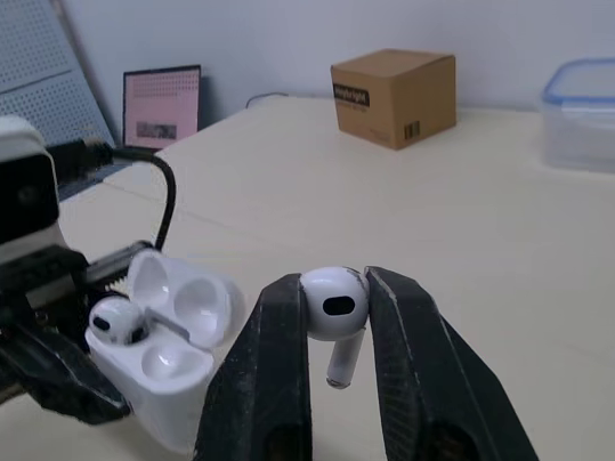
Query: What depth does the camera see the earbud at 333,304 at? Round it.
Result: 9 centimeters.
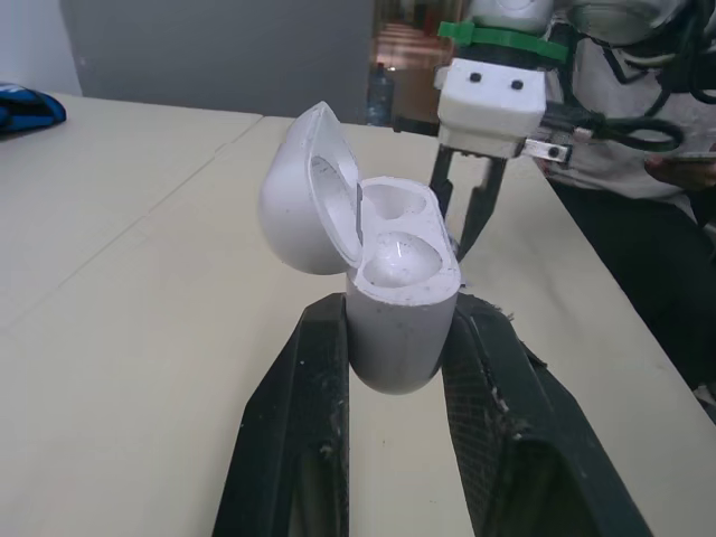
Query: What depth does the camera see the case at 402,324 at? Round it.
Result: 8 centimeters.
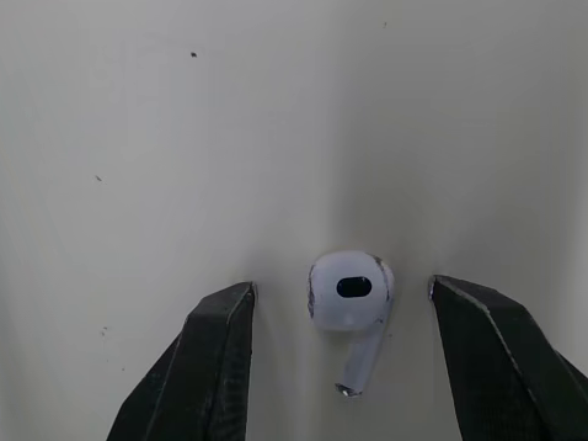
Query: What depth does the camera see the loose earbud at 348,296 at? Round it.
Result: 10 centimeters.
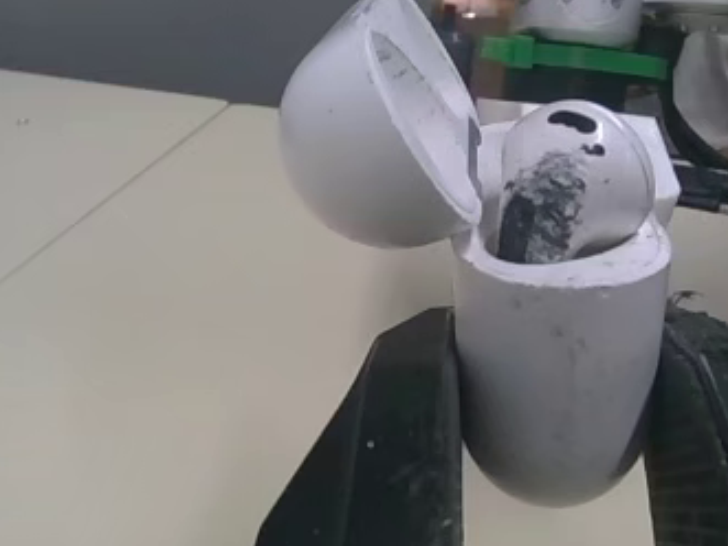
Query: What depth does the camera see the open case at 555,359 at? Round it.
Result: 7 centimeters.
